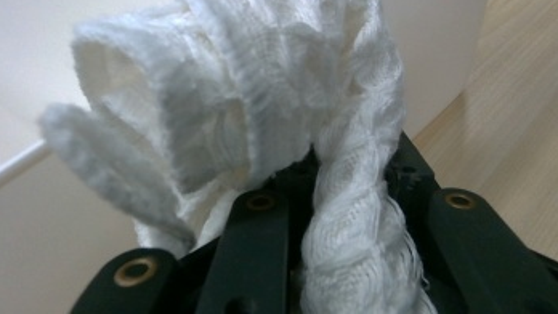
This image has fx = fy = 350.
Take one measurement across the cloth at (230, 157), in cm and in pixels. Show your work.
True span ≈ 6.5 cm
Edge pixels: (82, 179), (400, 134)
Span in the image = √((400 − 82)² + (179 − 134)²) = 321 px
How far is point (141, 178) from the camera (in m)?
0.072
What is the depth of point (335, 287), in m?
0.062
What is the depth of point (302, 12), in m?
0.066
